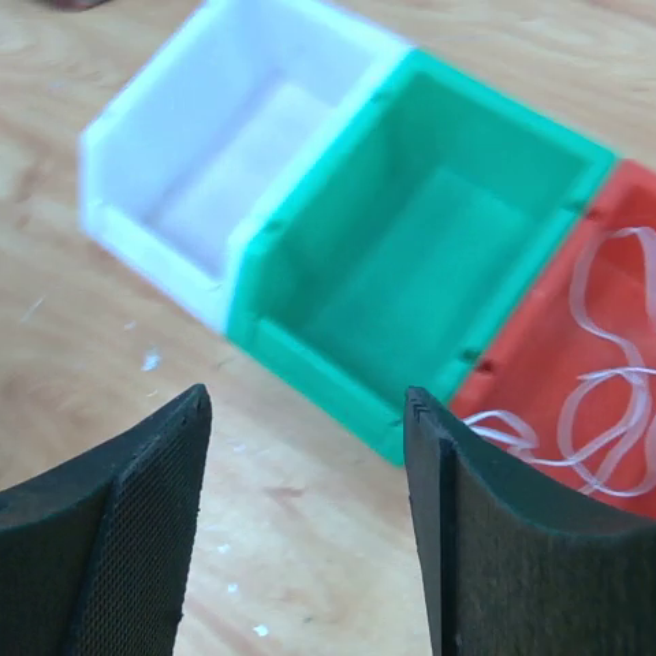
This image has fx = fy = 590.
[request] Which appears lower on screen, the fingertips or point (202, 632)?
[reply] point (202, 632)
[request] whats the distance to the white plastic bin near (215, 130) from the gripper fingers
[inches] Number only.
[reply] 11.7
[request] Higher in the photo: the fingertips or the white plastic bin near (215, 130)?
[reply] the white plastic bin near (215, 130)
